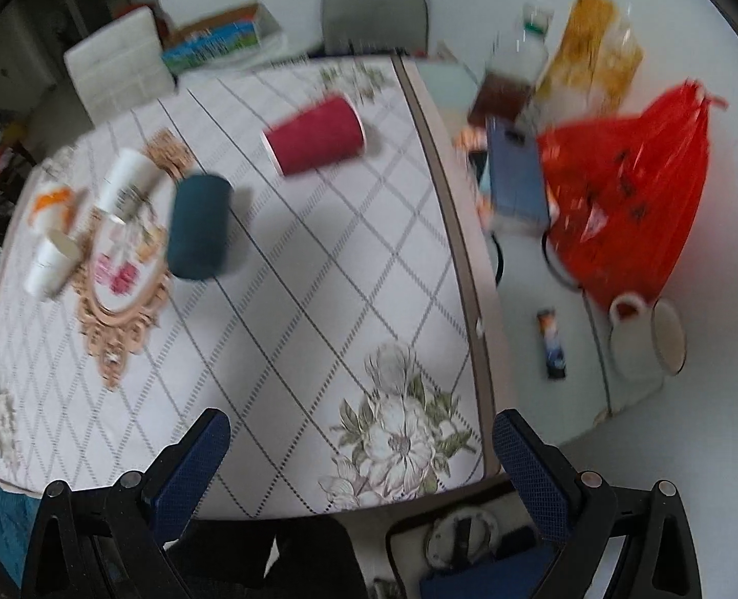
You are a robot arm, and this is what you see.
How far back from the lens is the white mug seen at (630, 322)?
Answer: 10.3 inches or so.
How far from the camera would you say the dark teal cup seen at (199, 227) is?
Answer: Depth: 9.6 inches.
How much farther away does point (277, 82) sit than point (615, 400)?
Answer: Close to 4.7 inches.
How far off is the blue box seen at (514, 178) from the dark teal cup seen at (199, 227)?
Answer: ~11.4 inches
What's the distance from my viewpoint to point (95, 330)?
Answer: Estimated at 9.8 inches.
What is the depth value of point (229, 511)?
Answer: The depth is 8.1 inches.
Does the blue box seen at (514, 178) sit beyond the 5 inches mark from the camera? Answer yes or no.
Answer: yes
